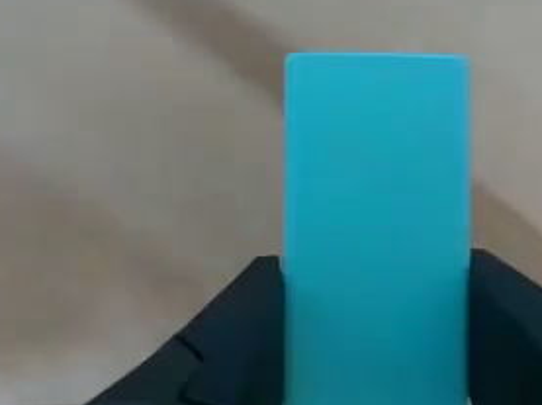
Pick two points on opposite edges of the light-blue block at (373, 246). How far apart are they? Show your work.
Physical span ≈ 2.8 cm
Edges: (284, 246), (468, 246)
Span in pixels = 468 - 284 = 184 px
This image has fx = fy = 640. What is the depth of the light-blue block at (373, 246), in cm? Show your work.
Depth = focal length × physical span / span in pixels = 640 × 2.8 / 184 = 9.7 cm
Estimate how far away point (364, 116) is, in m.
0.099
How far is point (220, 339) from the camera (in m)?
0.074
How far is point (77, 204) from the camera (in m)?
0.142
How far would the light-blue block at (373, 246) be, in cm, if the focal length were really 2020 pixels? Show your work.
Depth = focal length × physical span / span in pixels = 2020 × 2.8 / 184 = 30.7 cm
